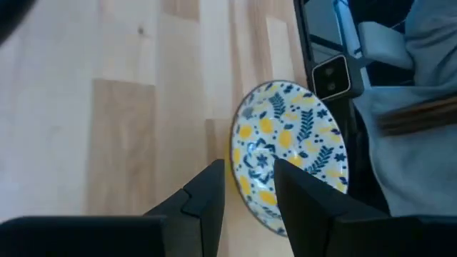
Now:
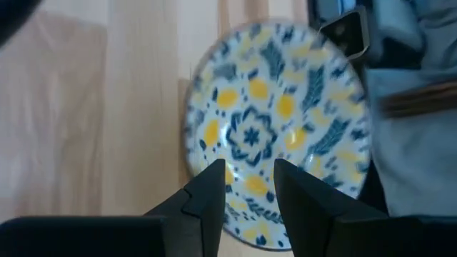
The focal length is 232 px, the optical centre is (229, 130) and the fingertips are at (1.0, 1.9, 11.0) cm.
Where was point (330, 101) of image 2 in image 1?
[318, 134]
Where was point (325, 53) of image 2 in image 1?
[313, 99]
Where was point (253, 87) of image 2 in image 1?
[262, 124]
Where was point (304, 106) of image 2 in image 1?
[299, 138]
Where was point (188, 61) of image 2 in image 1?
[212, 105]
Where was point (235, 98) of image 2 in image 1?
[250, 132]
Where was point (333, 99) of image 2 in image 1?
[320, 132]
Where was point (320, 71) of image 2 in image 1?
[311, 112]
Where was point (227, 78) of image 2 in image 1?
[246, 118]
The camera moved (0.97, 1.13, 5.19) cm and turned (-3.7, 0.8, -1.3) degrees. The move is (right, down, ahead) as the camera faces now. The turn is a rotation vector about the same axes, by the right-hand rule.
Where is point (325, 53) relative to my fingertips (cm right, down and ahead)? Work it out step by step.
Same point in image 1: (313, 99)
Lens distortion: small
With the camera's turn undone = (313, 99) rotated by (3.7, -0.8, 1.3) degrees = (311, 86)
Disparity in y = 86 - 53 = 33 px
Pixels from centre = 86 - 130 = -44 px
Depth = (focal length * move down - pixels from centre * move ahead) / disparity = (232 * 1.13 - (-44) * 5.19) / 33 = (262.16 - (-228.36)) / 33 = 490.52 / 33 = 14.9 cm
Right of the camera = (x - centre x) * depth / focal length = (325 - 229) * 14.9 / 232 = 6.2 cm
Down from the camera = (y - centre y) * depth / focal length = (53 - 130) * 14.9 / 232 = -4.9 cm
Offset = (right, down, depth) - fingertips = (6.2, -4.9, 14.9) - (1.0, 1.9, 11.0) = (5.2, -6.8, 3.9) cm
Between the fingers? no
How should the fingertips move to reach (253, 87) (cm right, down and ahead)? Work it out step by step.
Same point in image 1: (262, 124)
Lens distortion: small
With the camera's turn undone = (262, 124) rotated by (3.7, -0.8, 1.3) degrees = (259, 110)
Disparity in y = 110 - 87 = 23 px
Pixels from centre = 110 - 130 = -20 px
Depth = (focal length * move down - pixels from centre * move ahead) / disparity = (232 * 1.13 - (-20) * 5.19) / 23 = (262.16 - (-103.8)) / 23 = 365.96 / 23 = 15.9 cm
Right of the camera = (x - centre x) * depth / focal length = (253 - 229) * 15.9 / 232 = 1.6 cm
Down from the camera = (y - centre y) * depth / focal length = (87 - 130) * 15.9 / 232 = -2.9 cm
Offset = (right, down, depth) - fingertips = (1.6, -2.9, 15.9) - (1.0, 1.9, 11.0) = (0.6, -4.8, 4.9) cm
Between the fingers? no
